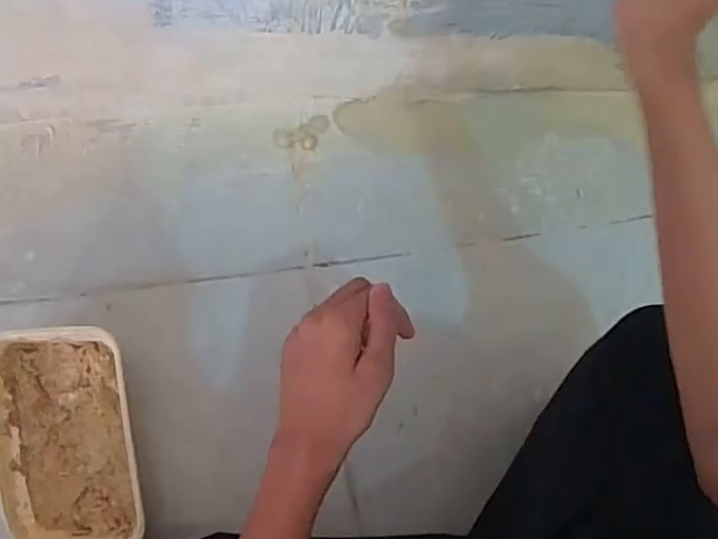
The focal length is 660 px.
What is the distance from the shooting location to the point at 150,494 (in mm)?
548

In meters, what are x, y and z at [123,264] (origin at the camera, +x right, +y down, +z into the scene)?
(-0.202, 0.000, 0.538)

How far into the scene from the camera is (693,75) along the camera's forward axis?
30.1 centimetres

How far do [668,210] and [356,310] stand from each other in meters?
0.204

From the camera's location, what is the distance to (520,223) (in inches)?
23.79

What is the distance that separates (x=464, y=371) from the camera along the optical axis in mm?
568

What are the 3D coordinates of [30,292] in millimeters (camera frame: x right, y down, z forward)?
(-285, 26, 519)

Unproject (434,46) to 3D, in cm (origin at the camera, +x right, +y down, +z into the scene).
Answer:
(6.1, -18.6, 52.7)

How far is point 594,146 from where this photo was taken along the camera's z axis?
64.1 centimetres

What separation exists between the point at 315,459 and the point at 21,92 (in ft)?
1.246

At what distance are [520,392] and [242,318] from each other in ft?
0.828

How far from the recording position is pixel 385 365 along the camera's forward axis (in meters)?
0.424

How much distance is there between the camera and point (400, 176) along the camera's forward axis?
23.65 inches

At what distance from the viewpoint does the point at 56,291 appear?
52.5 cm

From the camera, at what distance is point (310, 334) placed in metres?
0.433
